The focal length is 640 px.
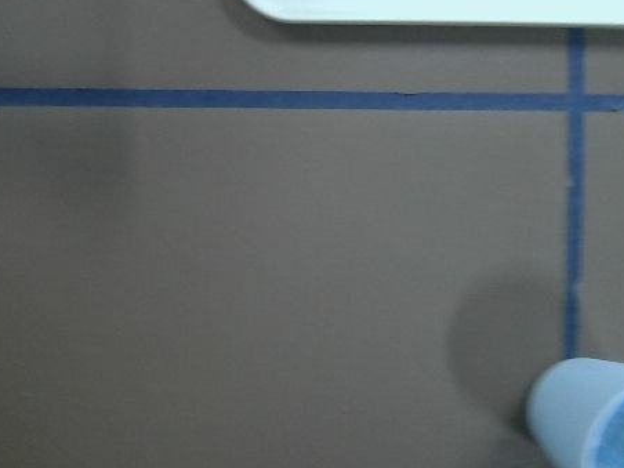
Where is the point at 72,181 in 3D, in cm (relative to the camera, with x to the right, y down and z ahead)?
(-12.8, -2.8, 33.8)

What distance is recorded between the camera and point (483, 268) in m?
0.359

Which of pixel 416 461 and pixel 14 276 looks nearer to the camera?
pixel 14 276

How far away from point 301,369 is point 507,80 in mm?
196

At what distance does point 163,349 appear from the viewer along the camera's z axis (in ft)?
1.130

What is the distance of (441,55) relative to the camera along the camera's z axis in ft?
1.161

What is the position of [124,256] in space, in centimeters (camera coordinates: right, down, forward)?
(-10.0, 1.2, 34.1)

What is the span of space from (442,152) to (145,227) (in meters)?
0.167

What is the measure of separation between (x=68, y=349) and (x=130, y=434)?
56 millimetres

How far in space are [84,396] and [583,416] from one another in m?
0.247

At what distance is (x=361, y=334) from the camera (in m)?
0.354

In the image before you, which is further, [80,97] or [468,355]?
[468,355]

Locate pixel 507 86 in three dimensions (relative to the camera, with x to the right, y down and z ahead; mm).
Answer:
(108, -82, 358)

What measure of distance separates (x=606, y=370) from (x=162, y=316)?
0.744ft

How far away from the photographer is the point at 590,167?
36.3cm

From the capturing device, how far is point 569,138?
36.2 centimetres

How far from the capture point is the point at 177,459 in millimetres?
347

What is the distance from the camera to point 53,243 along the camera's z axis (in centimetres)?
33.8

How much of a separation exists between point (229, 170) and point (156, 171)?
0.039 metres

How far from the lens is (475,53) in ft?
1.167
